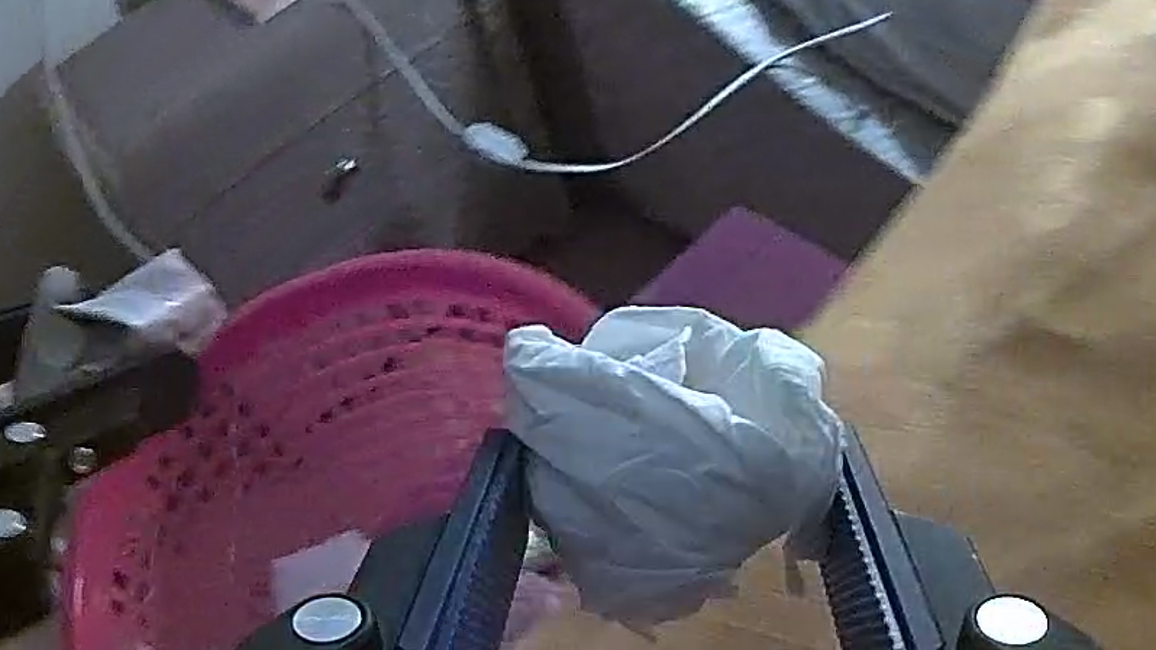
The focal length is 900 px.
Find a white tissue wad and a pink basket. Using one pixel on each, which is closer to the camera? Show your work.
White tissue wad: at (680, 439), depth ≈ 10.6 cm
Pink basket: at (351, 394), depth ≈ 32.8 cm
Comparison: 10.6 < 32.8
Answer: white tissue wad
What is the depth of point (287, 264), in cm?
82.1
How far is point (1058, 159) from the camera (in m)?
0.21
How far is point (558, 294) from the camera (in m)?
0.28
